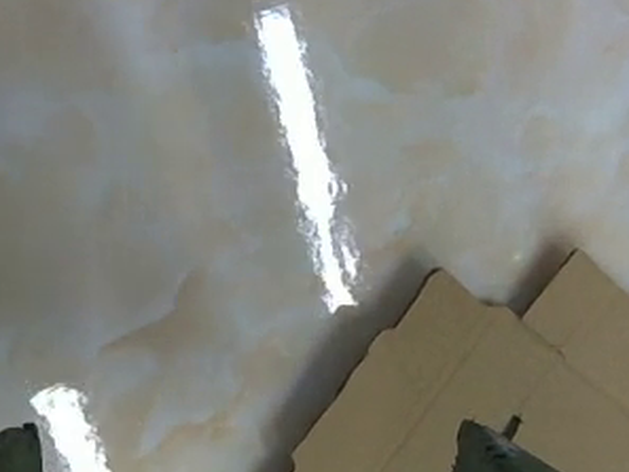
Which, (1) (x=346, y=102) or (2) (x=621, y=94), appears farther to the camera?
(2) (x=621, y=94)

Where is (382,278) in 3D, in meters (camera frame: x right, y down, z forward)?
(0.016, 0.011, 0.202)

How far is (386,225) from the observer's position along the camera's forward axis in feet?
0.654

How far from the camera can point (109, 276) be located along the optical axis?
174 millimetres

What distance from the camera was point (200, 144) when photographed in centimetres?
17.7

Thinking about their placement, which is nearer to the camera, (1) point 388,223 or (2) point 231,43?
(2) point 231,43

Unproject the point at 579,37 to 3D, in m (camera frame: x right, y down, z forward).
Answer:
(0.062, -0.047, 0.210)

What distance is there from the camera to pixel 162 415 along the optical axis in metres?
0.185

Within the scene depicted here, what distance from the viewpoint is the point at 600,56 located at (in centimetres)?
21.3

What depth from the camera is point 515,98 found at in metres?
0.206

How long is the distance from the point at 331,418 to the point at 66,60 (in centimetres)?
10.4

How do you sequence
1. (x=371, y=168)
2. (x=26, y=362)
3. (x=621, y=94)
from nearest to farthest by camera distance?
(x=26, y=362) → (x=371, y=168) → (x=621, y=94)

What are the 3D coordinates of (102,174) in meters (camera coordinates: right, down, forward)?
(-0.044, -0.012, 0.170)

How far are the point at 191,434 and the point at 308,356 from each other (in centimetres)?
3.3

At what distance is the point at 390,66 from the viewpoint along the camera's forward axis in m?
0.191

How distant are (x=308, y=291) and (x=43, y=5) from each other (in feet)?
0.273

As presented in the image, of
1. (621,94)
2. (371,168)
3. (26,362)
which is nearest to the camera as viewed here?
(26,362)

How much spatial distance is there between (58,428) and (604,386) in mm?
152

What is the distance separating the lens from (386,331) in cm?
20.5

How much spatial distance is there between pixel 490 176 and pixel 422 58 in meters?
0.034

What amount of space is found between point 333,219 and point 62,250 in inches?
2.43

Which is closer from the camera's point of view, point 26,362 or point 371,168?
point 26,362

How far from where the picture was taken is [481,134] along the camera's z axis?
0.204 meters
